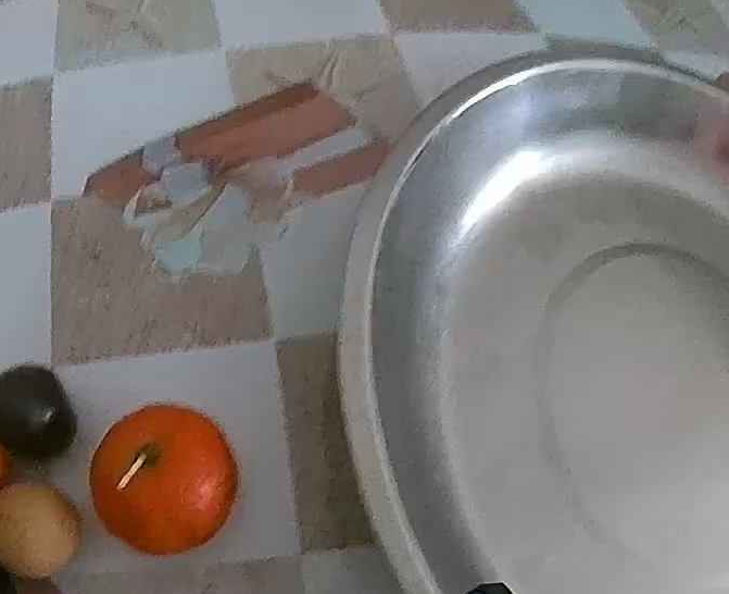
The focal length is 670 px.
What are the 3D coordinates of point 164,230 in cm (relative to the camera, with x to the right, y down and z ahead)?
(-6.1, -2.1, 19.9)

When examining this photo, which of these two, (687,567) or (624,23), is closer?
(687,567)

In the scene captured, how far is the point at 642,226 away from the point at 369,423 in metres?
0.136

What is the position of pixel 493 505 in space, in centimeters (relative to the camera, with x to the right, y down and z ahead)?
(3.6, 5.3, 17.0)

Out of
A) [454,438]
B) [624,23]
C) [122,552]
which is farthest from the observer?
[624,23]

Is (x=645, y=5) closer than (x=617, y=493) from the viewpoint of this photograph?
No

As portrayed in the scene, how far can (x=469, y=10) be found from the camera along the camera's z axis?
264mm

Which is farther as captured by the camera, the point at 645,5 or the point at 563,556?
the point at 645,5

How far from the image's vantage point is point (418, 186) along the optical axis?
0.185 metres

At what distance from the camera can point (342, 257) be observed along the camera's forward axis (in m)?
0.202

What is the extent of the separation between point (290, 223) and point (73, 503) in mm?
105

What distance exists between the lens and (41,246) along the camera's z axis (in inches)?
7.59

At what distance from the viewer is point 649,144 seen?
0.229 meters

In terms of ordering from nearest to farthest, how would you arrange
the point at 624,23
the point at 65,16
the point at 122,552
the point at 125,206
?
the point at 122,552
the point at 125,206
the point at 65,16
the point at 624,23

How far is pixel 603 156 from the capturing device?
227 millimetres

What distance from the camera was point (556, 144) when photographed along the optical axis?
0.726ft

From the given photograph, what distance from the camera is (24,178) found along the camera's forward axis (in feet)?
0.669

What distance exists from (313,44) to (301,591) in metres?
0.191

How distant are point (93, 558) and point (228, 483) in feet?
0.150

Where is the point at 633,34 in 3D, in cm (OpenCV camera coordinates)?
(13.1, -12.2, 27.7)

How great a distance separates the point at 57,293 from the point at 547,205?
0.525ft

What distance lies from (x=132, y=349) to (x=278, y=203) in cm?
6.5

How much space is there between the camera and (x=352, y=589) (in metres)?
0.158
